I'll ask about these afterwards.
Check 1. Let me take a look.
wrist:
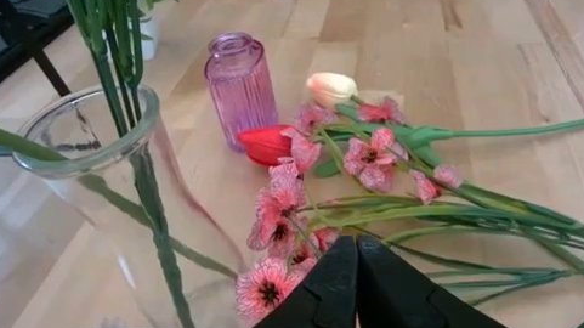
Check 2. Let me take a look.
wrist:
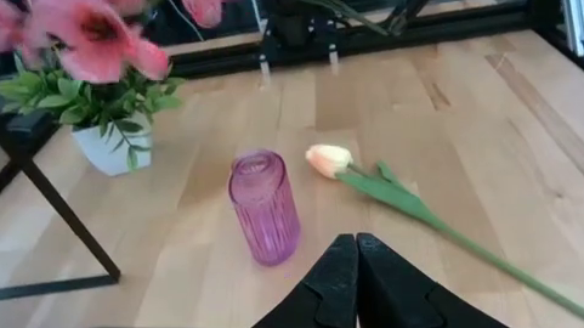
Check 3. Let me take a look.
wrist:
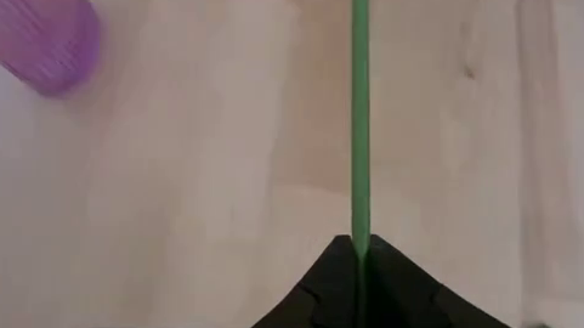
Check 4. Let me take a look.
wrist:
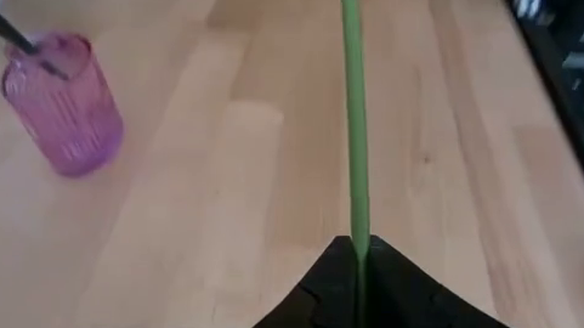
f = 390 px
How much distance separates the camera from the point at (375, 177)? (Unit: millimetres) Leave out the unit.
285
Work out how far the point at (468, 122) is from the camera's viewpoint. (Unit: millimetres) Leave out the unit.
329
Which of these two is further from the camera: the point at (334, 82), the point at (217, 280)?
point at (334, 82)
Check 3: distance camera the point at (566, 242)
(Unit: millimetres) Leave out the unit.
205
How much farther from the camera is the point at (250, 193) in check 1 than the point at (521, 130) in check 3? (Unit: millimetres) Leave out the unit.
68
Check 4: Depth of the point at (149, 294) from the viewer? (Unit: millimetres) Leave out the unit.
223
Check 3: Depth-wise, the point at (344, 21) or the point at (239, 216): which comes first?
point at (239, 216)
